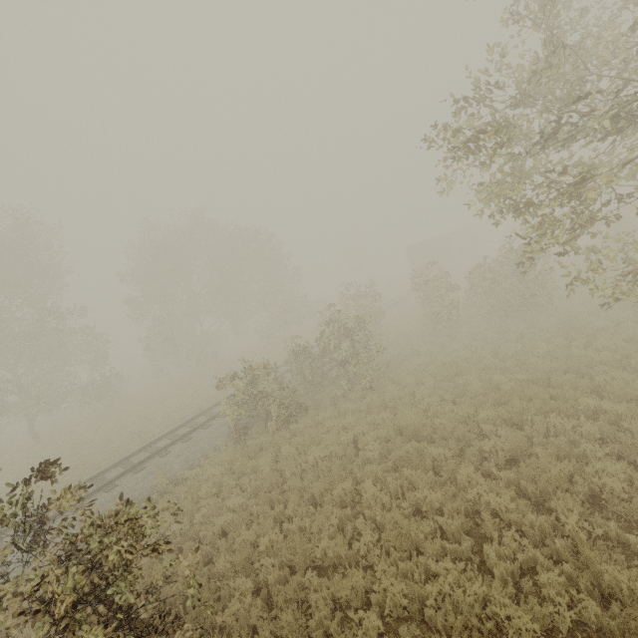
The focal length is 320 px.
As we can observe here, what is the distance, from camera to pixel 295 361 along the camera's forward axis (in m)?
15.6

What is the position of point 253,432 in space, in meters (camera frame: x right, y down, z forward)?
(-2.78, 4.82, 13.58)

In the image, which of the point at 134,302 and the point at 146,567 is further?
the point at 134,302

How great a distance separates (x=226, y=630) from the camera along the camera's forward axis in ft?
19.4

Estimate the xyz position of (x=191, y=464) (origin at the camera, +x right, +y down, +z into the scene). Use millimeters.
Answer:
(-4974, 5676, 12484)

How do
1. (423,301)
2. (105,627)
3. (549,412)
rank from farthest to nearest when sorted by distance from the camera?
1. (423,301)
2. (549,412)
3. (105,627)

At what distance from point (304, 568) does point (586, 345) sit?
13.0 meters

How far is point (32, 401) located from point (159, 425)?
27.1 feet

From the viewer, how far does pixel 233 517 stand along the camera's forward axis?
841cm

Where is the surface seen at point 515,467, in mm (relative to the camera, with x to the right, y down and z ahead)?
(4764, 3582, 7719)

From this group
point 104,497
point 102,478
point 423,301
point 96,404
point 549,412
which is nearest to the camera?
point 549,412

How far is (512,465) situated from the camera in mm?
7809

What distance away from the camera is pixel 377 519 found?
7.20 meters

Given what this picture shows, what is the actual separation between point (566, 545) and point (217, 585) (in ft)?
22.9

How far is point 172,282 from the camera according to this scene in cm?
2842

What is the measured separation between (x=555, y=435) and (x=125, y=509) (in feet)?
30.7

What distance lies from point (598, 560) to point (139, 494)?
41.3 feet

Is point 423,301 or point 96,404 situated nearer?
point 423,301

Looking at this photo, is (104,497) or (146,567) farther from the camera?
(104,497)

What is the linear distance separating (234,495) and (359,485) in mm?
4032

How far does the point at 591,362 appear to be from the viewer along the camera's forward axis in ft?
33.8

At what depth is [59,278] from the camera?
1025 inches
